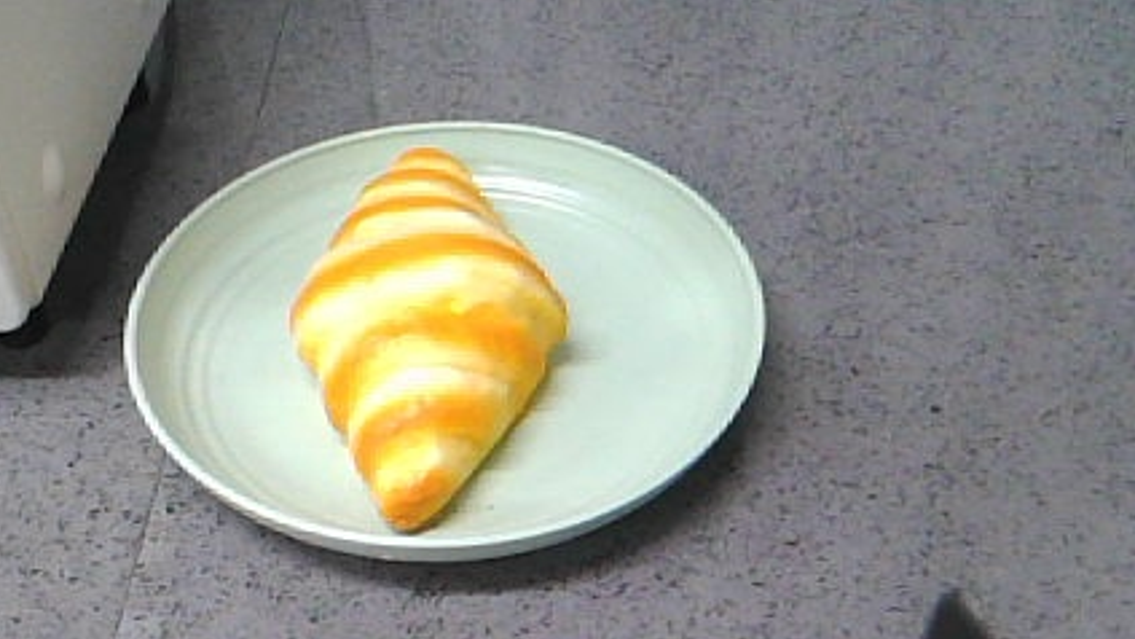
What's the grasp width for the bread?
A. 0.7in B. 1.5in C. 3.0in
C. 3.0in

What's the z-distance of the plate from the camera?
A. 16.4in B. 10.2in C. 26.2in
A. 16.4in

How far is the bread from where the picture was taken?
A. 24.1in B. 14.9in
B. 14.9in

